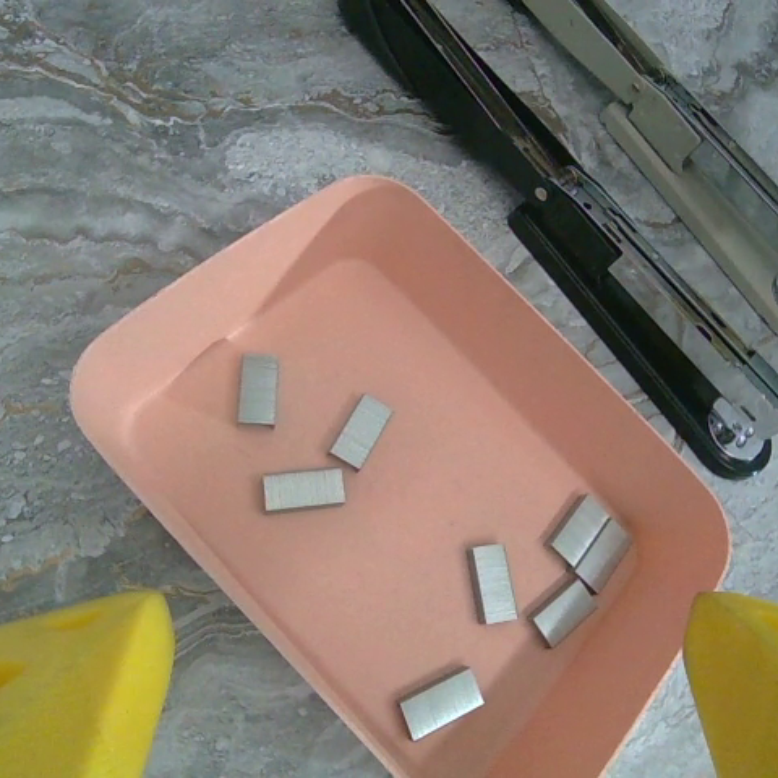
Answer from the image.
If the stapler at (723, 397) were slid straight up to the top edge of the photo, would it still be in the right half? Yes.
I want a half-size crop that excludes the stapler. Which half do I discard, right or left? Right.
